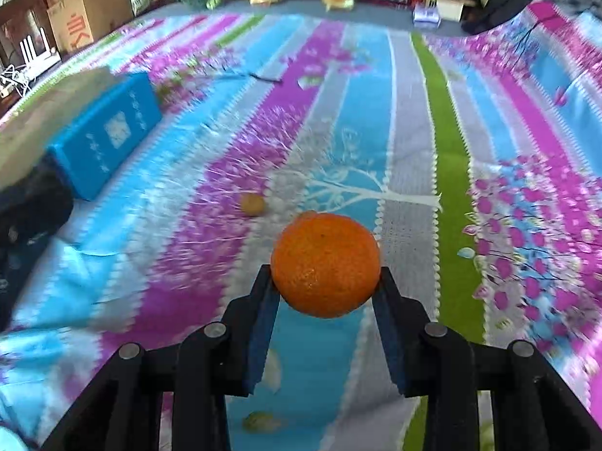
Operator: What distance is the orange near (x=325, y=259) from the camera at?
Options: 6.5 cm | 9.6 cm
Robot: 9.6 cm
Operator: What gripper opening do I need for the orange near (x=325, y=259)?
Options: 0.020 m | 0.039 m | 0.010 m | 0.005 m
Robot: 0.039 m
